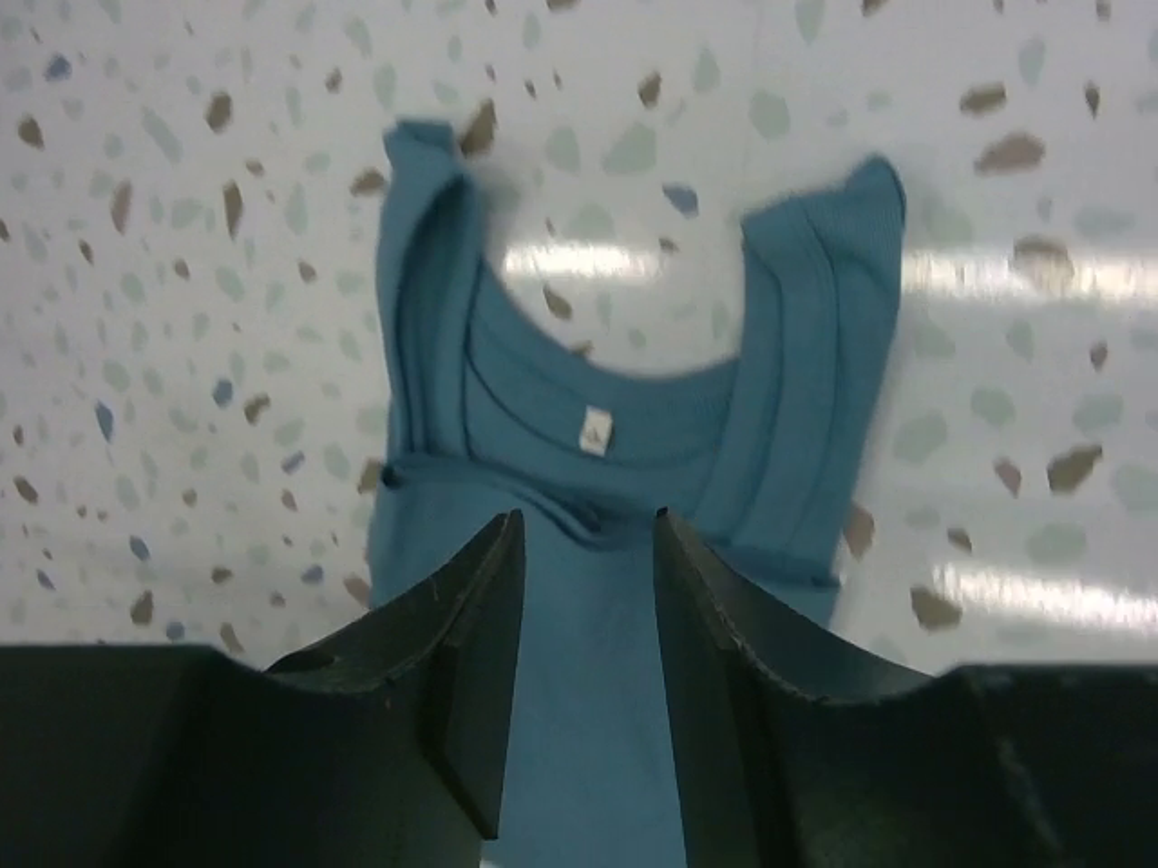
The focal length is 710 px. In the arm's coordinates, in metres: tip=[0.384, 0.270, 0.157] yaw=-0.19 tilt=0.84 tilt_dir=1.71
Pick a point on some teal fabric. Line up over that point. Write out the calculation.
Teal fabric: at (746, 443)
Spot straight below the gripper: (712, 458)
Error right in the picture ≈ 0.013 m
Error up in the picture ≈ 0.007 m
Picture right, in the arm's axes = (cos(yaw), sin(yaw)) = (cos(-0.19), sin(-0.19)) = (0.982, -0.189)
Picture up, in the arm's axes = (-sin(yaw), cos(yaw)) = (0.189, 0.982)
Move = error right * picture right + error up * picture up = 0.013 * (0.982, -0.189) + 0.007 * (0.189, 0.982) = (0.014, 0.004) m
New position = tip + move = (0.384, 0.270) + (0.014, 0.004) = (0.398, 0.274) m
Length of the move = sqrt(0.014^2 + 0.004^2) = 0.015 m
Lined up already (within 0.02 m)? 0.015 < 0.02, so yes
